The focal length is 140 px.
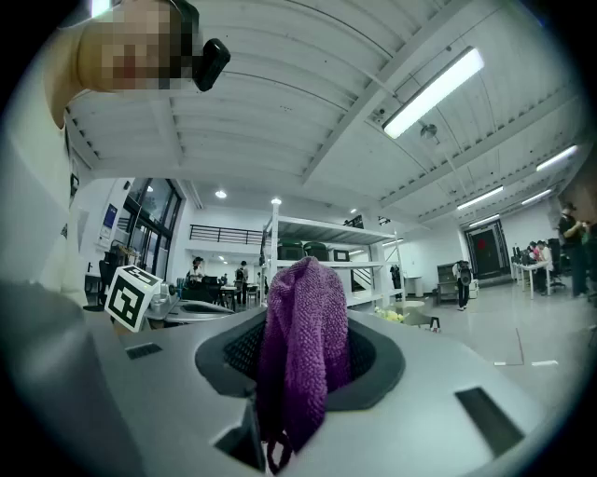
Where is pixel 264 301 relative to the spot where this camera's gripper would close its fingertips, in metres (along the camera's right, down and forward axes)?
(-0.420, 0.698, 1.455)

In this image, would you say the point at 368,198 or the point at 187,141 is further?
the point at 368,198

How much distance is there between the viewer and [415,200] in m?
2.78

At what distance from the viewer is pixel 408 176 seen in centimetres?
207.1

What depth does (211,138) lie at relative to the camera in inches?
54.22

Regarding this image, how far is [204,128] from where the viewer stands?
121.8 cm

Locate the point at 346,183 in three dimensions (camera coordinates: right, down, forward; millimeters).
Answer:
(843, -996, 2420)

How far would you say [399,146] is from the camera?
59.63 inches

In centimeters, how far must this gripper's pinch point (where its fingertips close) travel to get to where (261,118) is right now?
181.8

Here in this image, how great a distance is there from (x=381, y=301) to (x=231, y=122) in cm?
339.2

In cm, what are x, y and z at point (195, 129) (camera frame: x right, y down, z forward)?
(-126.1, -130.3, 120.4)

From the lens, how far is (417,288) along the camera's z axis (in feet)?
13.25

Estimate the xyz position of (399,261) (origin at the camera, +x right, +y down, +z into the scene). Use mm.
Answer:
(1529, 357, 1900)

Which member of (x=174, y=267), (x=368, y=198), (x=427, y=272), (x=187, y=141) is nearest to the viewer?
(x=187, y=141)

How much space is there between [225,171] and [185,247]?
245.56 inches

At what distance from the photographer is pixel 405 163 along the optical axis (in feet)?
5.88

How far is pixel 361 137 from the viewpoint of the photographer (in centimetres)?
147.0

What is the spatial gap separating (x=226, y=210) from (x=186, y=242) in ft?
8.79

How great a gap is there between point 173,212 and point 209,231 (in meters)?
2.03

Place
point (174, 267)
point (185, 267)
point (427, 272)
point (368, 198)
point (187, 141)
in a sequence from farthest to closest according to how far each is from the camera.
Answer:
1. point (185, 267)
2. point (174, 267)
3. point (427, 272)
4. point (368, 198)
5. point (187, 141)

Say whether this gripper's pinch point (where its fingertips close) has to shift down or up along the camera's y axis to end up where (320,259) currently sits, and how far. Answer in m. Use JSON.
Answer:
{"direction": "down", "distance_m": 0.181}

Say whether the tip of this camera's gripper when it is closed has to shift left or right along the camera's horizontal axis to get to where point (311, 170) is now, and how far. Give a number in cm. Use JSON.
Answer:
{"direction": "right", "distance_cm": 15.9}

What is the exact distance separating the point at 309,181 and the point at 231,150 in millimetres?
1186

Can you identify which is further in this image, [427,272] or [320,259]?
[427,272]

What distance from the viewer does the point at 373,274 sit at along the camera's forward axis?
2368 mm

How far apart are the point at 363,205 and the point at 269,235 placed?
202.5cm

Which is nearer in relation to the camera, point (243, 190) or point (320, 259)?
point (320, 259)
